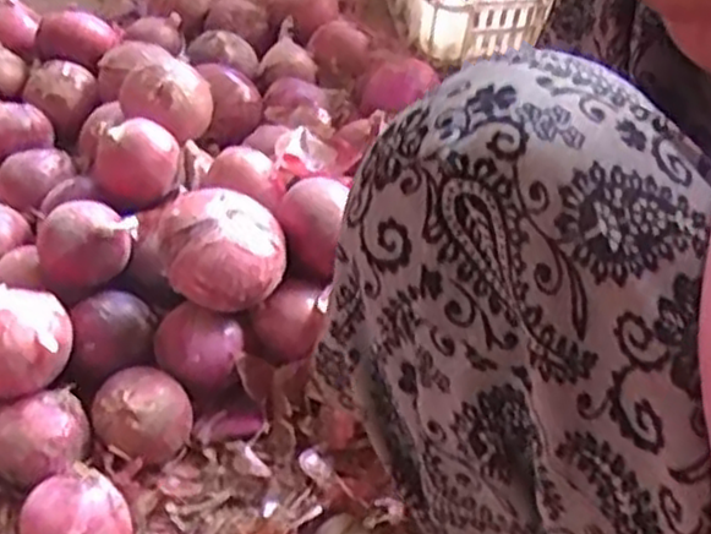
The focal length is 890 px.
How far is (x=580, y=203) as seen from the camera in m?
0.278

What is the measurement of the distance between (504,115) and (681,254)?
0.233ft

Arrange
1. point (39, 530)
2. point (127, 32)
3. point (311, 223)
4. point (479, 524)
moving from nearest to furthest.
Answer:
point (479, 524) → point (39, 530) → point (311, 223) → point (127, 32)

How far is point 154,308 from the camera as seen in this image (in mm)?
776

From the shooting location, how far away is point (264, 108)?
924 mm

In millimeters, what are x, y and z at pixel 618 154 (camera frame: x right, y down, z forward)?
(85, -36, 286)

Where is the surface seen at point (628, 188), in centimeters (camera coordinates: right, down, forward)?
(8.7, -2.5, 28.2)

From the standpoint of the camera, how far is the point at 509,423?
12.43 inches

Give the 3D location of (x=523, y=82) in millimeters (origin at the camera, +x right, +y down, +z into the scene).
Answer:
(57, -62, 300)

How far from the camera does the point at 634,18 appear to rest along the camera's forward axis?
0.461 meters

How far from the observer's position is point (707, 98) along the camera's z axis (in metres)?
0.454

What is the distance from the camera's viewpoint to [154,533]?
26.52 inches

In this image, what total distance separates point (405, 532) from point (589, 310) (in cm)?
42.7

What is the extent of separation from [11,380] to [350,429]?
0.880 feet

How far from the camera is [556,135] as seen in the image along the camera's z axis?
283 mm

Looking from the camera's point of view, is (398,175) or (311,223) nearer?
(398,175)

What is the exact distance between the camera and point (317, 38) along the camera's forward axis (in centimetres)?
101.4

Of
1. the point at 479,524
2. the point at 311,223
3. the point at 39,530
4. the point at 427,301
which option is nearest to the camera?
the point at 427,301

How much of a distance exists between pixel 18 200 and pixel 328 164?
302 mm

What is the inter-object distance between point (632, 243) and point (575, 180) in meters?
0.026

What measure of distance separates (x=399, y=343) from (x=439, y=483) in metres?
0.056

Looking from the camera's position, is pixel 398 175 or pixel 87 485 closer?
pixel 398 175

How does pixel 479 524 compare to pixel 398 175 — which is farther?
pixel 479 524
